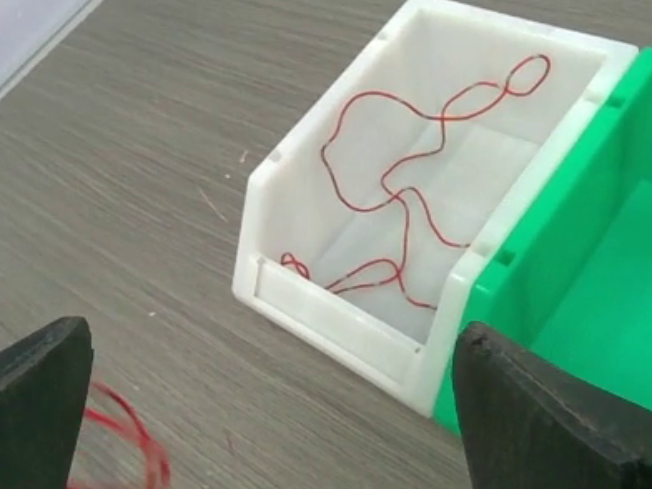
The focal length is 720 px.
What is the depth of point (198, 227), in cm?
44.3
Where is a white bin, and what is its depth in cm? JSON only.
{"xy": [448, 45], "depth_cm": 37.4}
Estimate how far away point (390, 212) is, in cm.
40.1
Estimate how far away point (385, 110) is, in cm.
38.5
